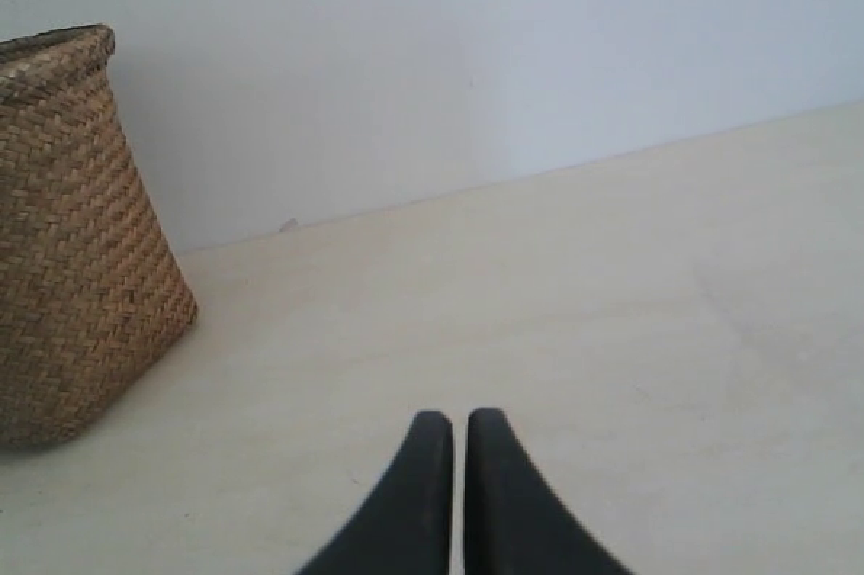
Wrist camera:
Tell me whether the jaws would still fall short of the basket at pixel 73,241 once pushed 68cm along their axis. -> no
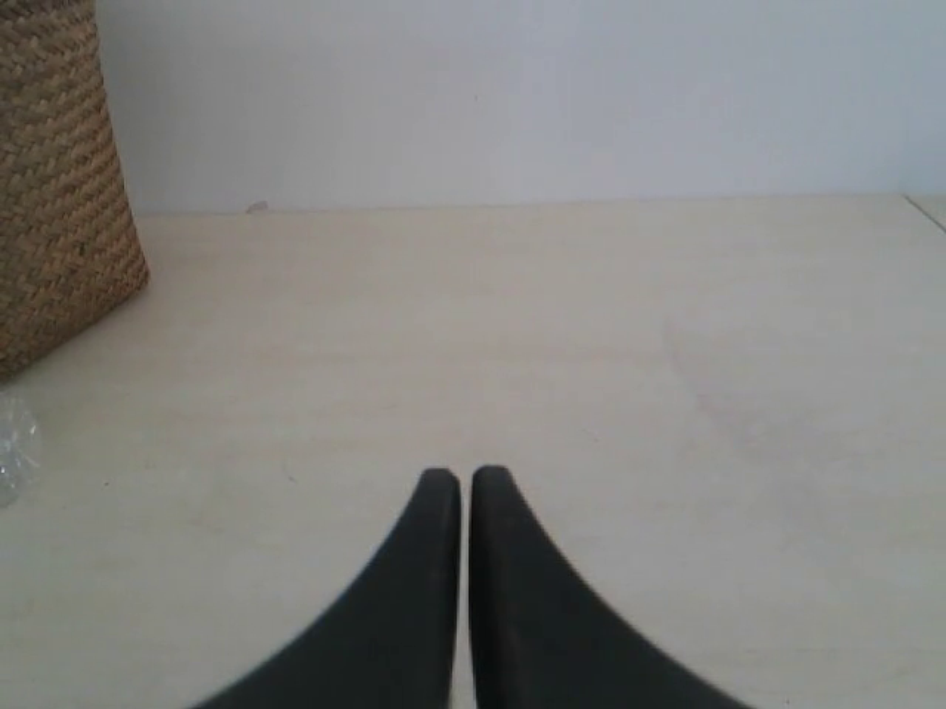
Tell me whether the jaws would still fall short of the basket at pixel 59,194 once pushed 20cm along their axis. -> yes
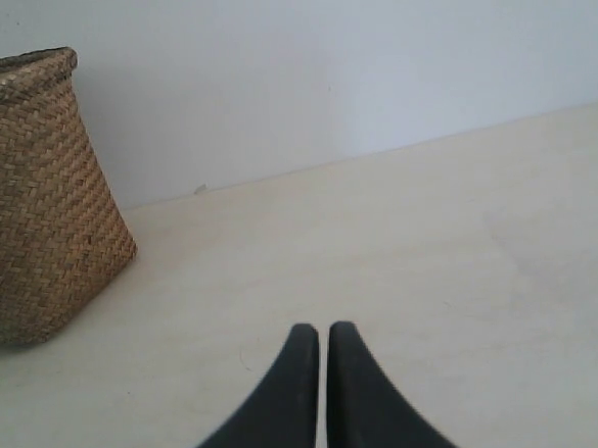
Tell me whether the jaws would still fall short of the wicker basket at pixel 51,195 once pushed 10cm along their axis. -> yes
